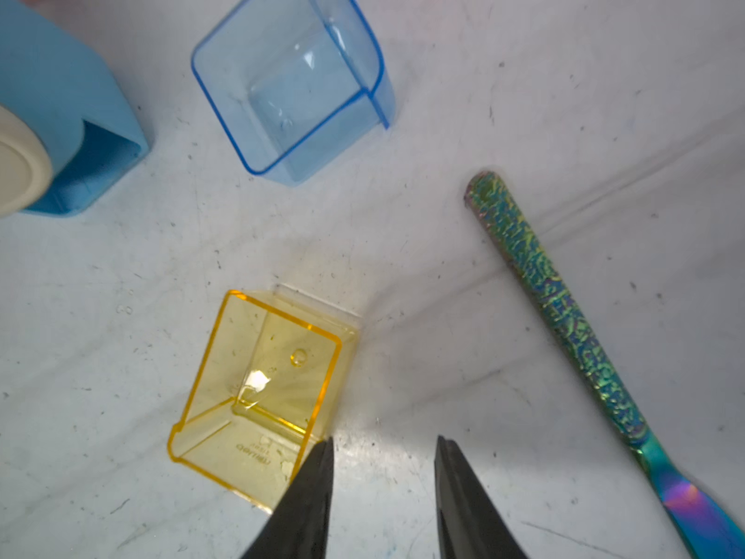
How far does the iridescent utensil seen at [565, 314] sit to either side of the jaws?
6.5 cm to the right
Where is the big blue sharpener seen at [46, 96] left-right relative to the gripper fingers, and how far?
11.3 cm to the left
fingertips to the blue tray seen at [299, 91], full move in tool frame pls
3.8 cm to the left, 9.5 cm up, 8.9 cm forward
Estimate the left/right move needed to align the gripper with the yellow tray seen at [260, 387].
5.5 cm to the left
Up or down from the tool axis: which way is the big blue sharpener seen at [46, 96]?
up
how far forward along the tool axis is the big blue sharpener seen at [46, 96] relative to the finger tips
approximately 5.4 cm
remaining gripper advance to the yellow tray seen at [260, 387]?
approximately 4.0 cm
